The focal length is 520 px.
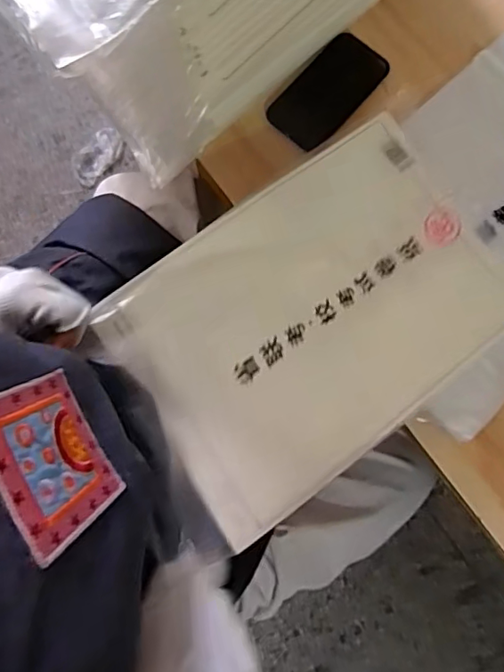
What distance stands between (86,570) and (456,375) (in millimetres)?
374

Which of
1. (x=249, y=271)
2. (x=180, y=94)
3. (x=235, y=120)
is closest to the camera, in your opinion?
(x=180, y=94)

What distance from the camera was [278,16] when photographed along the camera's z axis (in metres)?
0.431

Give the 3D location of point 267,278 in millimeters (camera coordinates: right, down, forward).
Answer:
(16, -63, 510)

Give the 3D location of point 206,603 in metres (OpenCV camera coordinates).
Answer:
(-0.031, 0.173, 0.411)

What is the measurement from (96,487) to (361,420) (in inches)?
10.03

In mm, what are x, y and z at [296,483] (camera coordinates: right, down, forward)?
(39, 116, 484)

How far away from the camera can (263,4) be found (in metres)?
0.397

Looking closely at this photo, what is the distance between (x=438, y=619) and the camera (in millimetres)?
1360

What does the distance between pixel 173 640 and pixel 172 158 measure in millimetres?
400

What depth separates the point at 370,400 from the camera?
0.498 meters

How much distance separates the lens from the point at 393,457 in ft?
2.174

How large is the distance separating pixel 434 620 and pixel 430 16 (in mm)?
1299

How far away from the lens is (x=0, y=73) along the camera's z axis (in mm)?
1418

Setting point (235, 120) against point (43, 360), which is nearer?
point (43, 360)

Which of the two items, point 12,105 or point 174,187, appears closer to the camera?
point 174,187

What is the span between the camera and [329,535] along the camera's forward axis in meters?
0.614

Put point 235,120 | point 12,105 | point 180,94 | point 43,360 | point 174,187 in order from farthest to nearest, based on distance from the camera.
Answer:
point 12,105 → point 174,187 → point 235,120 → point 180,94 → point 43,360

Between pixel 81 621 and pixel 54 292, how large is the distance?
9.00 inches

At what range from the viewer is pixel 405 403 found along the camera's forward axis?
19.91 inches

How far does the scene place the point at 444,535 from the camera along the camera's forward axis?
136.2cm

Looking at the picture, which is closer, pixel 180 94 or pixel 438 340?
pixel 180 94

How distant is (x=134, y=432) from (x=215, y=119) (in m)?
0.314
